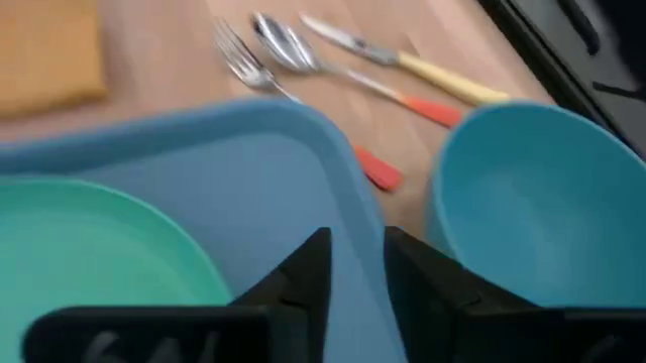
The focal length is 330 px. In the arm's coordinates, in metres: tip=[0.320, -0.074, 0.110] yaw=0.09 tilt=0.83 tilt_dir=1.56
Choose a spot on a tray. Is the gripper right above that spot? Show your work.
Tray: at (243, 165)
Spot straight below the gripper: (319, 291)
Error right in the picture: about -0.059 m
Error up in the picture: about 0.091 m
Picture right, in the arm's axes = (cos(yaw), sin(yaw)) = (cos(0.09), sin(0.09)) = (0.996, 0.090)
Picture up, in the arm's axes = (-sin(yaw), cos(yaw)) = (-0.090, 0.996)
Move = error right * picture right + error up * picture up = -0.059 * (0.996, 0.090) + 0.091 * (-0.090, 0.996) = (-0.067, 0.085) m
Target = tip + move = (0.320, -0.074) + (-0.067, 0.085) = (0.253, 0.011) m
Length of the move = sqrt((-0.067)^2 + 0.085^2) = 0.108 m
Lined up (within 0.02 m)? 0.108 >= 0.02, so no
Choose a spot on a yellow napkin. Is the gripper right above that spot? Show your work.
Yellow napkin: at (50, 51)
Spot straight below the gripper: (319, 291)
Error right in the picture: about -0.227 m
Error up in the picture: about 0.182 m
Picture right, in the arm's axes = (cos(yaw), sin(yaw)) = (cos(0.09), sin(0.09)) = (0.996, 0.090)
Picture up, in the arm's axes = (-sin(yaw), cos(yaw)) = (-0.090, 0.996)
Move = error right * picture right + error up * picture up = -0.227 * (0.996, 0.090) + 0.182 * (-0.090, 0.996) = (-0.242, 0.161) m
Target = tip + move = (0.320, -0.074) + (-0.242, 0.161) = (0.078, 0.087) m
Length of the move = sqrt((-0.242)^2 + 0.161^2) = 0.291 m
Lined up (within 0.02 m)? 0.291 >= 0.02, so no
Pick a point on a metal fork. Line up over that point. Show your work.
Metal fork: at (252, 72)
Spot straight below the gripper: (319, 291)
Error right in the picture: about -0.062 m
Error up in the picture: about 0.182 m
Picture right, in the arm's axes = (cos(yaw), sin(yaw)) = (cos(0.09), sin(0.09)) = (0.996, 0.090)
Picture up, in the arm's axes = (-sin(yaw), cos(yaw)) = (-0.090, 0.996)
Move = error right * picture right + error up * picture up = -0.062 * (0.996, 0.090) + 0.182 * (-0.090, 0.996) = (-0.078, 0.176) m
Target = tip + move = (0.320, -0.074) + (-0.078, 0.176) = (0.242, 0.102) m
Length of the move = sqrt((-0.078)^2 + 0.176^2) = 0.193 m
Already lined up (within 0.02 m)? 0.193 >= 0.02, so no
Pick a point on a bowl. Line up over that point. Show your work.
Bowl: at (537, 210)
Spot straight below the gripper: (319, 291)
Error right in the picture: about 0.166 m
Error up in the picture: about 0.061 m
Picture right, in the arm's axes = (cos(yaw), sin(yaw)) = (cos(0.09), sin(0.09)) = (0.996, 0.090)
Picture up, in the arm's axes = (-sin(yaw), cos(yaw)) = (-0.090, 0.996)
Move = error right * picture right + error up * picture up = 0.166 * (0.996, 0.090) + 0.061 * (-0.090, 0.996) = (0.160, 0.076) m
Target = tip + move = (0.320, -0.074) + (0.160, 0.076) = (0.480, 0.002) m
Length of the move = sqrt(0.160^2 + 0.076^2) = 0.177 m
Already lined up (within 0.02 m)? 0.177 >= 0.02, so no
